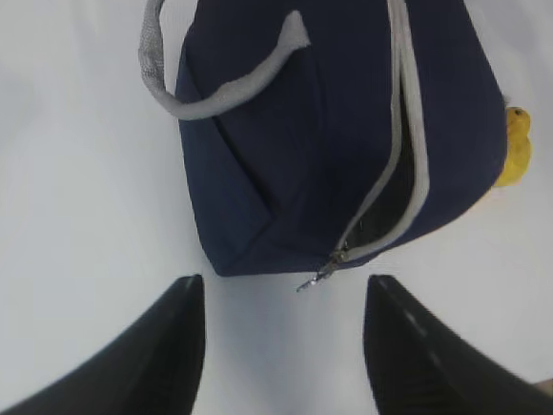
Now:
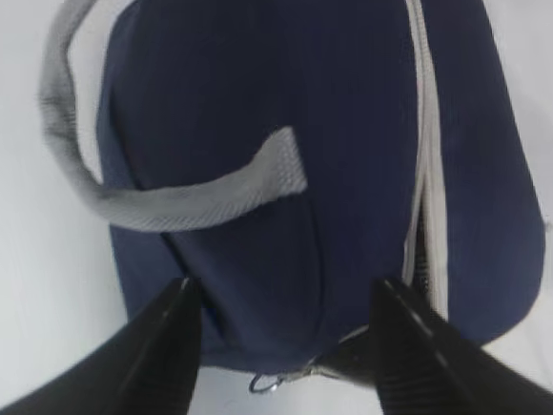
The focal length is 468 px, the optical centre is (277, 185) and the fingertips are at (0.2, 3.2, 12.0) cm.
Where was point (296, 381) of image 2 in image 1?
[330, 276]
